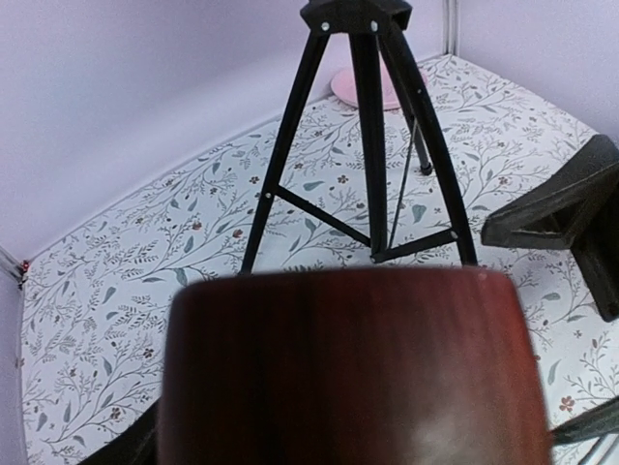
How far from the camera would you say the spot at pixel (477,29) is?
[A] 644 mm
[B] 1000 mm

A

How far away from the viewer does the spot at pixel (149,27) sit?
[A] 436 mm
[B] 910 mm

A

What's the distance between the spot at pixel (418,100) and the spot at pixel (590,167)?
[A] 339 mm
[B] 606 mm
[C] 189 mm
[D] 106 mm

D

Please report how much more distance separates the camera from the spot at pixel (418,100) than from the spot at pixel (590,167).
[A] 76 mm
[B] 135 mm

A

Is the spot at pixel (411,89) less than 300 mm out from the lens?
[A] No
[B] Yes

B

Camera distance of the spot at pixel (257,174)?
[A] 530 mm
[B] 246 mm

A

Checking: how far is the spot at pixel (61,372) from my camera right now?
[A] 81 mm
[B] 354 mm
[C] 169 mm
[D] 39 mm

B

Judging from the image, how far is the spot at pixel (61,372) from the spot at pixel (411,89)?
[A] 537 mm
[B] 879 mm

A

